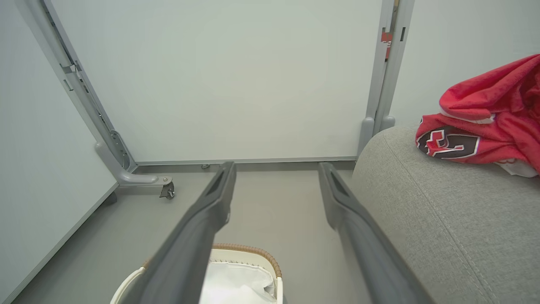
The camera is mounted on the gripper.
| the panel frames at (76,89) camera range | 682 millimetres |
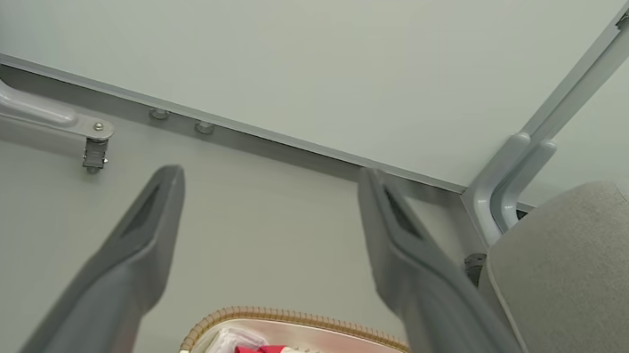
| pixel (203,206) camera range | 762 millimetres |
